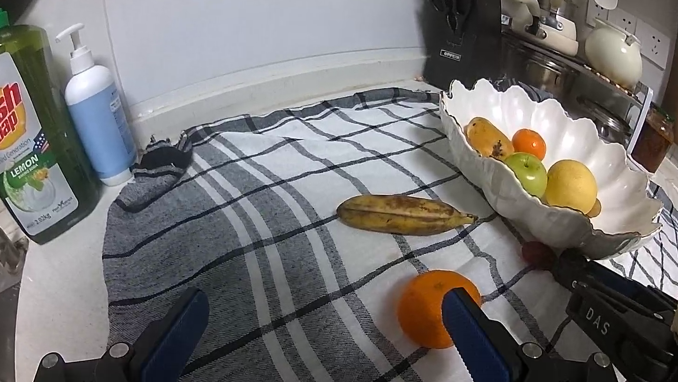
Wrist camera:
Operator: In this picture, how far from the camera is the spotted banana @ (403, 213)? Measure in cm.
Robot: I'd say 20.1 cm.
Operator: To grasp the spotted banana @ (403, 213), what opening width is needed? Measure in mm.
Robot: Just about 29 mm.
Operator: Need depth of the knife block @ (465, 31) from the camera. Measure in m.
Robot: 0.379 m or so.
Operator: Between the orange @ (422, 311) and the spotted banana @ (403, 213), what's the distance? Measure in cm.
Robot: They're about 8.3 cm apart.
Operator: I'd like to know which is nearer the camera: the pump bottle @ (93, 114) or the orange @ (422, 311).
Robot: The closer one is the orange.
